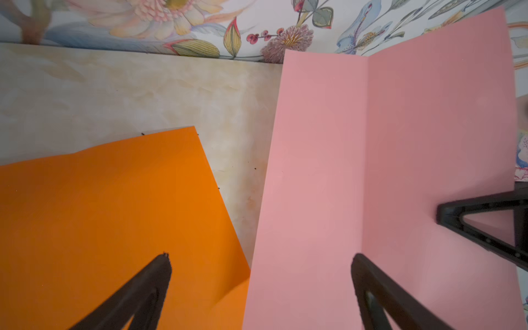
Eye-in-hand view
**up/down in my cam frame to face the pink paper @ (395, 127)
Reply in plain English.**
Shift up, then it points at the pink paper @ (395, 127).

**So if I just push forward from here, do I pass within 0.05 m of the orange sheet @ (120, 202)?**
No

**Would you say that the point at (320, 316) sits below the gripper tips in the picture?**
Yes.

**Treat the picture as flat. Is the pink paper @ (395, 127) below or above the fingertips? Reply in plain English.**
In the picture, the pink paper @ (395, 127) is above the fingertips.

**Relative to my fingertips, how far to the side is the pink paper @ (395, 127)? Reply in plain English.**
It comes to 0.135 m to the right.

